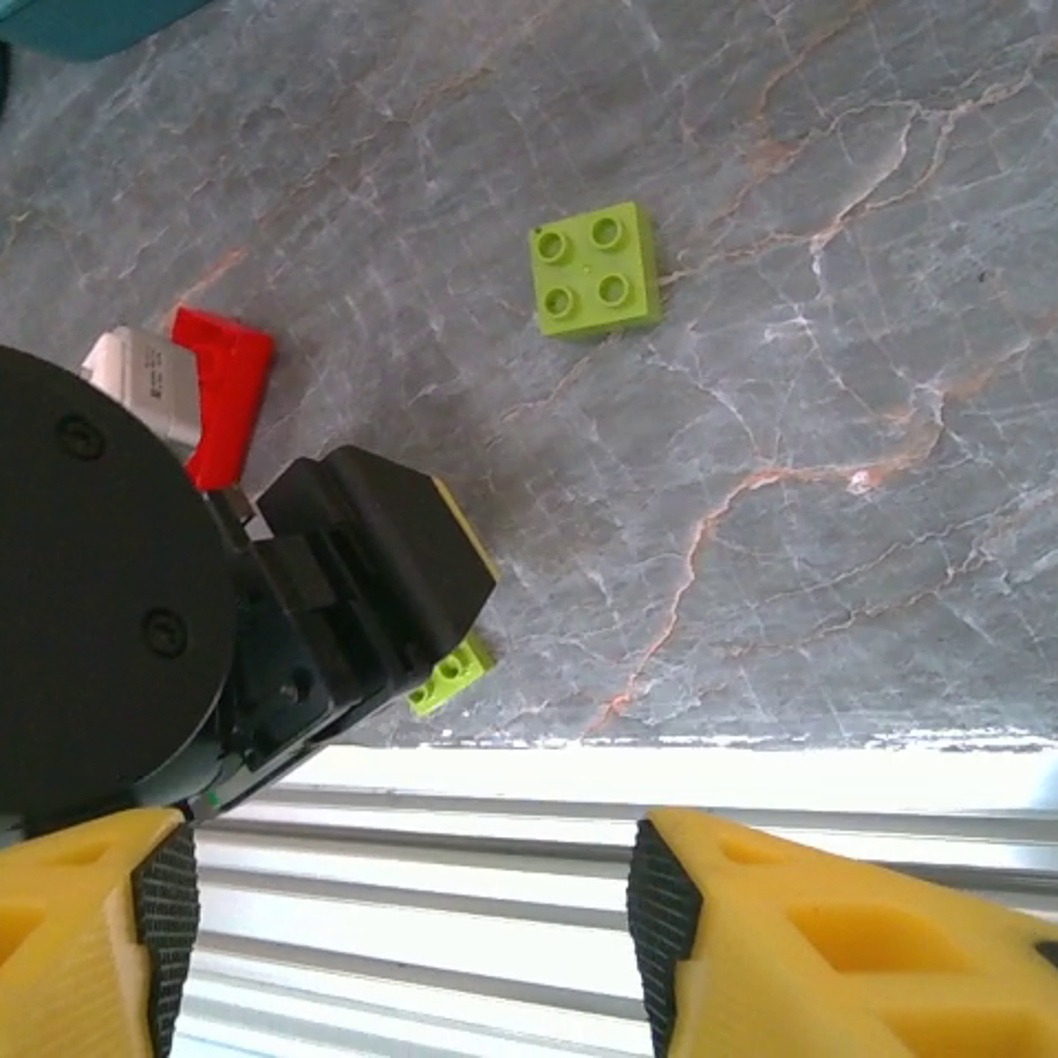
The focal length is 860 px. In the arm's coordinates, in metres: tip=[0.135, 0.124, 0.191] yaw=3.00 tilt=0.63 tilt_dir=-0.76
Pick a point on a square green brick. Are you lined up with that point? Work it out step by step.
Square green brick: at (591, 258)
Where the gripper would land if lowered vertically: (730, 586)
Gap right in the image: about -0.037 m
Gap up in the image: about 0.093 m
Image right, in the arm's axes = (cos(yaw), sin(yaw)) = (cos(3.00), sin(3.00)) = (-0.990, 0.141)
Image up, in the arm's axes = (-sin(yaw), cos(yaw)) = (-0.141, -0.990)
Move = gap right * image right + gap up * image up = -0.037 * (-0.990, 0.141) + 0.093 * (-0.141, -0.990) = (0.024, -0.097) m
Goal = tip + move = (0.135, 0.124) + (0.024, -0.097) = (0.159, 0.027) m
Distance to move = sqrt(0.024^2 + (-0.097)^2) = 0.100 m
Lined up (within 0.02 m)? 0.100 >= 0.02, so no
